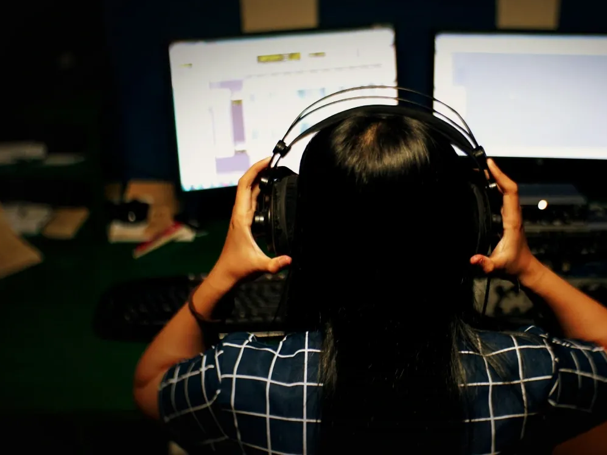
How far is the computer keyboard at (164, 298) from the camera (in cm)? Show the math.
Endpoints: (94, 311), (284, 301)
Actual size ≈ 33.9 cm
Size in the image = √((284 - 94)² + (311 - 301)²) = 190 px
Focal length ≈ 700 px
Distance from the camera = focal length × actual size / size in the image = 700 × 33.9 / 190 = 124.9 cm
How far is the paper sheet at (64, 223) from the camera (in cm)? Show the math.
Endpoints: (41, 233), (88, 210)
Actual size ≈ 12.0 cm
Size in the image = √((88 - 41)² + (233 - 210)²) = 52 px
Distance from the camera = focal length × actual size / size in the image = 700 × 12.0 / 52 = 161.5 cm
